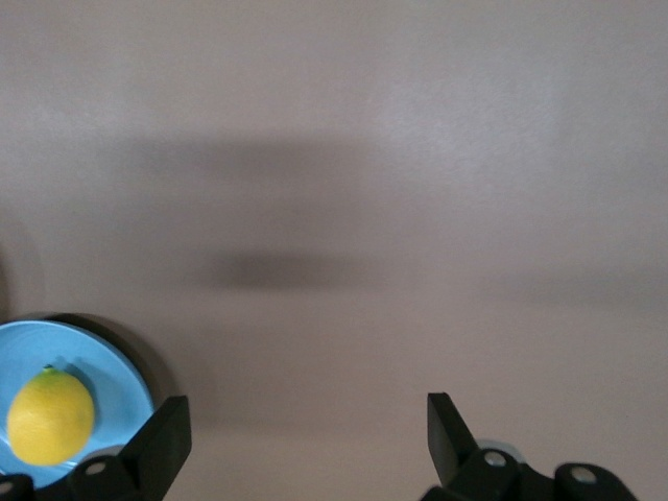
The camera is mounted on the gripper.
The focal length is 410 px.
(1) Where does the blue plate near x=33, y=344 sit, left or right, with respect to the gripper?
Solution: Left.
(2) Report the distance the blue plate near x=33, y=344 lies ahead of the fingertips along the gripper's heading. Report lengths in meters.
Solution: 0.225 m.
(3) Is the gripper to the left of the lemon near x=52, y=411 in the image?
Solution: No.
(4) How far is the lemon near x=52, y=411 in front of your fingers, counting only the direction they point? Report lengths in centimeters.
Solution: 18.0 cm.
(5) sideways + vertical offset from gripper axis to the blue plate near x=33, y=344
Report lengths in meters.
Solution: Left 0.283 m; down 0.057 m.
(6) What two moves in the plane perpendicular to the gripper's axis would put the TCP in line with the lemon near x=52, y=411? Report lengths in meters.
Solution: Left 0.237 m; down 0.102 m.
